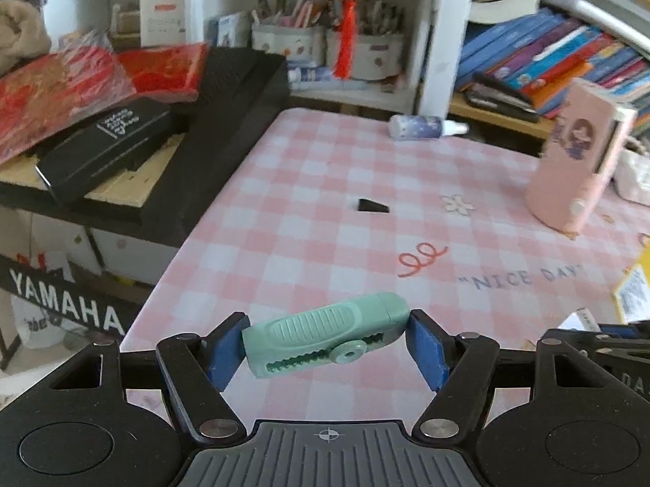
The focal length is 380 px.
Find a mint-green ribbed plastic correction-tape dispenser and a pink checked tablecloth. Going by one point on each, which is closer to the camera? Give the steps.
Mint-green ribbed plastic correction-tape dispenser: pixel (329, 341), depth ~ 12.2 cm
Pink checked tablecloth: pixel (329, 182), depth ~ 40.1 cm
Depths: 12.2 < 40.1
Closer to the camera: mint-green ribbed plastic correction-tape dispenser
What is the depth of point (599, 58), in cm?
47.5
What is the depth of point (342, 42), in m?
0.475
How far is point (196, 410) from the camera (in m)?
0.064
